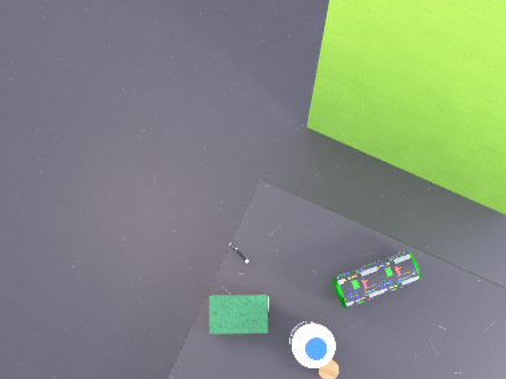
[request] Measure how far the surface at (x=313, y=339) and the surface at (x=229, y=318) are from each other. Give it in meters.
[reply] 0.204
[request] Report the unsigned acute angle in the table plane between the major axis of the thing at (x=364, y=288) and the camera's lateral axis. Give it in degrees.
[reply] 20
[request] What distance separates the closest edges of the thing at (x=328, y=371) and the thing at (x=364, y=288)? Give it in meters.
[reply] 0.084
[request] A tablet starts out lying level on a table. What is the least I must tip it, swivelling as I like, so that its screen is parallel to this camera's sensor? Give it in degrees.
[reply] 10
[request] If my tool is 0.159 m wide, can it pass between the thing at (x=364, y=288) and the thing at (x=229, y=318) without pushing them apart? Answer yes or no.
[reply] no
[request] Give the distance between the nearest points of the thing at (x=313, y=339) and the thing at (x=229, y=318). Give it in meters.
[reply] 0.037
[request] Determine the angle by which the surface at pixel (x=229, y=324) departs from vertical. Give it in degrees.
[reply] 90
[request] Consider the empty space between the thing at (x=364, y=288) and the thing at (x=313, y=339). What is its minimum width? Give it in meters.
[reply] 0.046
